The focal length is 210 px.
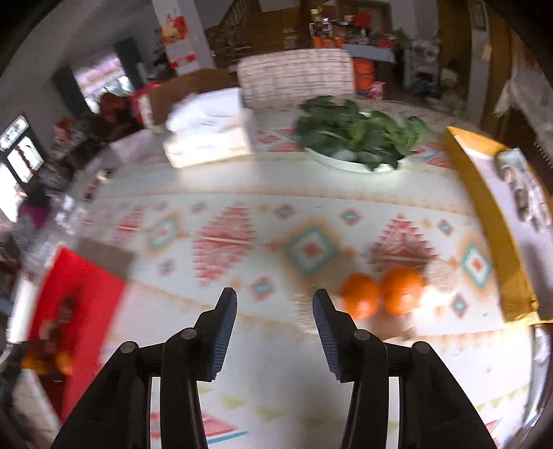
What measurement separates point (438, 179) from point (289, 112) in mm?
319

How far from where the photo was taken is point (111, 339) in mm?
166

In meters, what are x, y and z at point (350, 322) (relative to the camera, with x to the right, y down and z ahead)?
(0.034, 0.037, 0.084)

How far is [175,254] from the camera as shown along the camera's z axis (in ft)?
0.72

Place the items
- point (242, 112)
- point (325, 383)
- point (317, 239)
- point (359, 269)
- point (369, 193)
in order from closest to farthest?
point (325, 383) → point (359, 269) → point (317, 239) → point (369, 193) → point (242, 112)

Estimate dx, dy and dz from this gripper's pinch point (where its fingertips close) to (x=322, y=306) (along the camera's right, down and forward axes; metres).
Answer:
(0.023, -0.003, -0.031)

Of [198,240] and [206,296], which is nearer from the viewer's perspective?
[206,296]

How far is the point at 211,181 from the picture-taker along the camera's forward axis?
0.941 ft

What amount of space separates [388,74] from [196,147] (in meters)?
3.51

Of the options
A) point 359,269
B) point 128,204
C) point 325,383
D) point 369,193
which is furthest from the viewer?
point 128,204

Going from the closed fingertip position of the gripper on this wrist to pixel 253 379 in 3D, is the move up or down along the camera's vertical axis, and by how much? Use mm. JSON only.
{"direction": "down", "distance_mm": 69}

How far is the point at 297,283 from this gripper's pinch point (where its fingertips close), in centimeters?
5.0

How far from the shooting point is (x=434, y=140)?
0.880 feet

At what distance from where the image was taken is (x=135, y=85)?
321.6cm

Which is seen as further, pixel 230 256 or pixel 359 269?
pixel 230 256

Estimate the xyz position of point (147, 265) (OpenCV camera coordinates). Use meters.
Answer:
(-0.148, 0.031, 0.219)

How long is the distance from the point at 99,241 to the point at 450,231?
49.4 cm

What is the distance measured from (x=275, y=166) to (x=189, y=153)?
0.14m

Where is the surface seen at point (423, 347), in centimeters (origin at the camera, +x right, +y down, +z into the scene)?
(6.1, 4.4, 6.2)

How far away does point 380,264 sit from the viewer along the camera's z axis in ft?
0.56

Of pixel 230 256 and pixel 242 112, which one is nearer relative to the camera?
pixel 230 256

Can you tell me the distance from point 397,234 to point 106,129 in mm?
3772

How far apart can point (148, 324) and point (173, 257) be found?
0.259 feet

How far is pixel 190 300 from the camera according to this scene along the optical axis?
0.18 meters

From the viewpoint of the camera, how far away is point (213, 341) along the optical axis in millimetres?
74

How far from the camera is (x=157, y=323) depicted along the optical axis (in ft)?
0.57

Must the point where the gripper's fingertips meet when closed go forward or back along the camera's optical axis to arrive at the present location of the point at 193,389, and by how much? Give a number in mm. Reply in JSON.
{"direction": "back", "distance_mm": 79}
